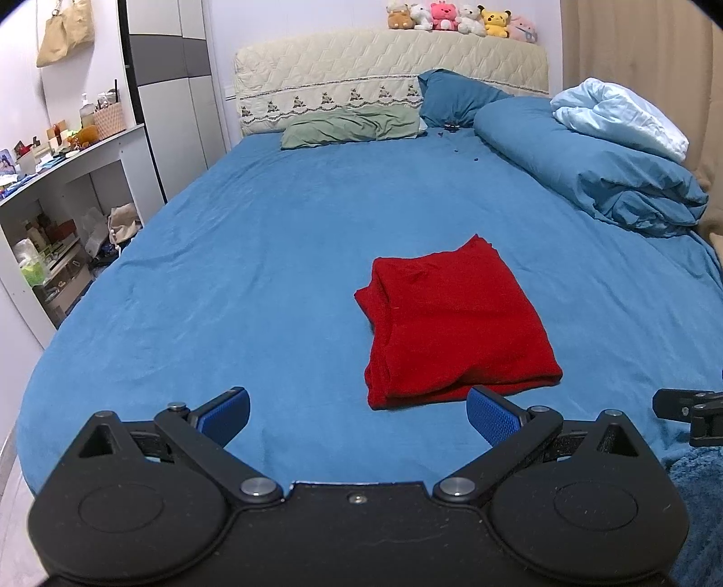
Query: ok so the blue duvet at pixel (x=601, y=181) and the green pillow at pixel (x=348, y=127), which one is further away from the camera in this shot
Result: When the blue duvet at pixel (x=601, y=181) and the green pillow at pixel (x=348, y=127) are compared by camera distance, the farther is the green pillow.
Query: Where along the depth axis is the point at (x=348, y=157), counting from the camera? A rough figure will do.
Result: The depth of the point at (x=348, y=157) is 113 cm.
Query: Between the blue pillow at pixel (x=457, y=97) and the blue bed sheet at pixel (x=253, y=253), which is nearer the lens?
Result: Comparing how far the blue bed sheet at pixel (x=253, y=253) and the blue pillow at pixel (x=457, y=97) are from the camera, the nearer is the blue bed sheet.
